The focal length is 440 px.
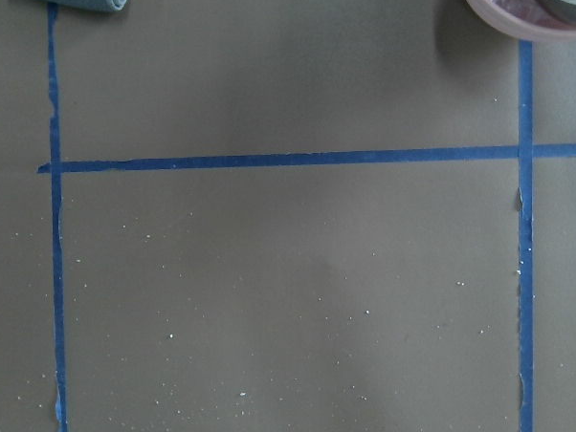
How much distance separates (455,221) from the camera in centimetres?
35.2

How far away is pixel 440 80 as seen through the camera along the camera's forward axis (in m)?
0.350

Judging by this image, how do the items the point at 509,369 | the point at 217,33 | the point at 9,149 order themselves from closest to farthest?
the point at 509,369, the point at 217,33, the point at 9,149

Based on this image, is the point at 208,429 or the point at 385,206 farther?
the point at 208,429

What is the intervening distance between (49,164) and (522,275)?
0.416m

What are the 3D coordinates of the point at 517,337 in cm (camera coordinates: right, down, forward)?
(18.2, 9.7, 34.7)

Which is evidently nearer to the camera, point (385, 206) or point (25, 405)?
point (385, 206)

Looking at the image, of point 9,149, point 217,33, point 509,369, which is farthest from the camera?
point 9,149

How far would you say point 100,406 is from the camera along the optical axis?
0.404 meters

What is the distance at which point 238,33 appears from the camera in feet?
1.226

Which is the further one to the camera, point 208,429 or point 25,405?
point 25,405

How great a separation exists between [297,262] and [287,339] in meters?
0.067

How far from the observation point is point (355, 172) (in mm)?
362

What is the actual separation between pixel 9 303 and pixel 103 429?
146 millimetres

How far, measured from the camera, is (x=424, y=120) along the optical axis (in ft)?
1.157

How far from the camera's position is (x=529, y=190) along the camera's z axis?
1.124 ft

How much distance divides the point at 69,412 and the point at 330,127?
0.350m

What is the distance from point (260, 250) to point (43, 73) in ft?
0.836

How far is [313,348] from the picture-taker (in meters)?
0.373

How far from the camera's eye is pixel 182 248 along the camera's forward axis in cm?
38.7

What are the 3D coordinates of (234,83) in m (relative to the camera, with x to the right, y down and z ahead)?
(-0.045, -0.112, 0.375)

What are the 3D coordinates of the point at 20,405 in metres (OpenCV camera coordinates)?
(-0.251, 0.178, 0.416)

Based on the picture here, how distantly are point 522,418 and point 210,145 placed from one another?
13.34 inches
